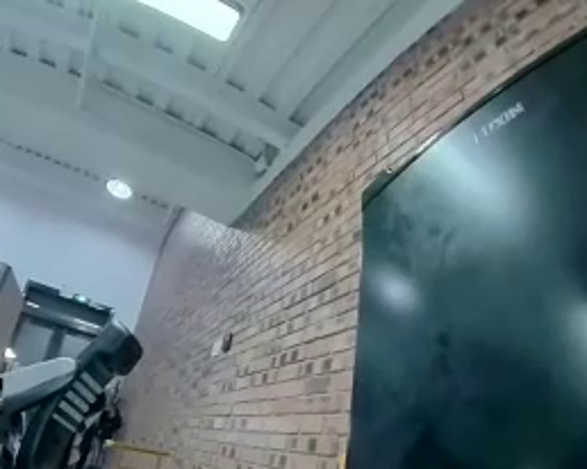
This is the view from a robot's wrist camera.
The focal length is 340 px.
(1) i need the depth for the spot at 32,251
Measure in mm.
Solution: 4904 mm
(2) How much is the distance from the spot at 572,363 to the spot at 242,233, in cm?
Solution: 219.6 cm
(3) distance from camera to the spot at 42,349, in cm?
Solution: 495.4 cm
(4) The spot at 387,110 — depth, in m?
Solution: 1.345 m
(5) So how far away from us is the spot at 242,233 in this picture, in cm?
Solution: 228.9 cm
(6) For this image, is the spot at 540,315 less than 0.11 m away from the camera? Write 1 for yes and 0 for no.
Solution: 0
